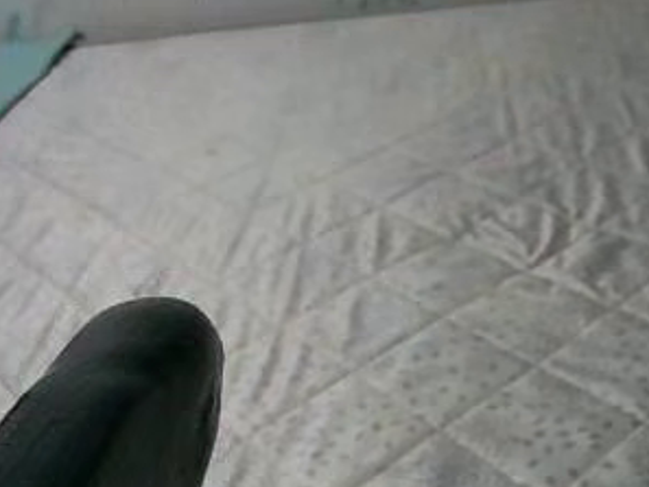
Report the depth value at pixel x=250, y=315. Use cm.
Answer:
77.8
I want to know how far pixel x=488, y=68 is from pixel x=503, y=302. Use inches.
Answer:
20.2
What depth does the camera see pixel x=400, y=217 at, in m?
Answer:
0.876
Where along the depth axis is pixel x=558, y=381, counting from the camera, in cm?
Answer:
63.7
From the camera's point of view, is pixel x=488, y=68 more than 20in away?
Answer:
yes
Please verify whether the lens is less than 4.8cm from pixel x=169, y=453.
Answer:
no
